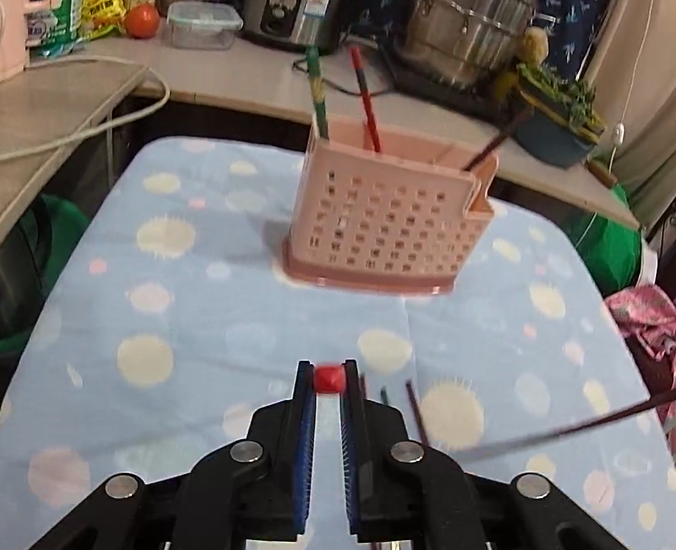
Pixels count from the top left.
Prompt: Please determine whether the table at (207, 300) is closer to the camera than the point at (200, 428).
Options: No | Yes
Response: No

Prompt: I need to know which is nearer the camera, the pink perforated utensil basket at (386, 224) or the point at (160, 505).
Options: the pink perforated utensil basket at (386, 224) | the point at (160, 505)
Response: the point at (160, 505)

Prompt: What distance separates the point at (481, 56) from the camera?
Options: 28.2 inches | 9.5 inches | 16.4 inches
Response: 28.2 inches

